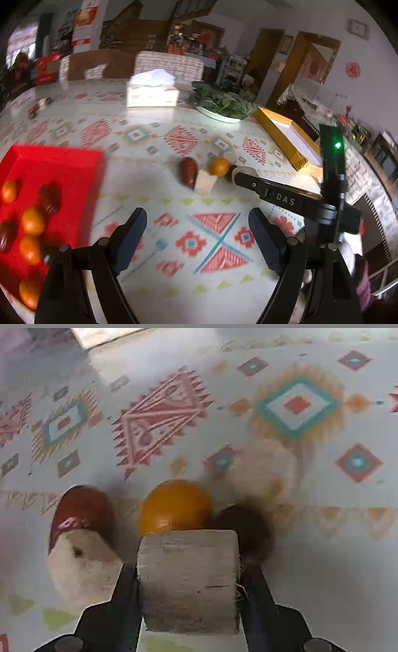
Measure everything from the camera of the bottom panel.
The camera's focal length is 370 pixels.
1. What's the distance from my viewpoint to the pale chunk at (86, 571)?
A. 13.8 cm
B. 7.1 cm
A.
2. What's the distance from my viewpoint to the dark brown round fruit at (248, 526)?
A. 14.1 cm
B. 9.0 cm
A.
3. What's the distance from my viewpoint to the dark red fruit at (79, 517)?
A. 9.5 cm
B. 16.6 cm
B.
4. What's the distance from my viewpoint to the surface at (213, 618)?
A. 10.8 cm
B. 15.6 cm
A.
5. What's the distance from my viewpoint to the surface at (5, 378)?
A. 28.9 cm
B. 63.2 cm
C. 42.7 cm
C.
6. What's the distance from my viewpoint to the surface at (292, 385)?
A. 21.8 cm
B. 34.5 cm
A.
